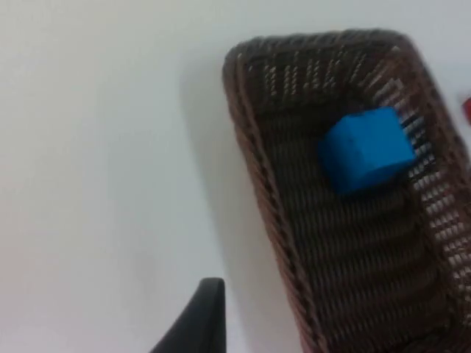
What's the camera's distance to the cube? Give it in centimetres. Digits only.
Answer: 35.4
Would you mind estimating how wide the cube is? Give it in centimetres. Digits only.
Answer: 7.4
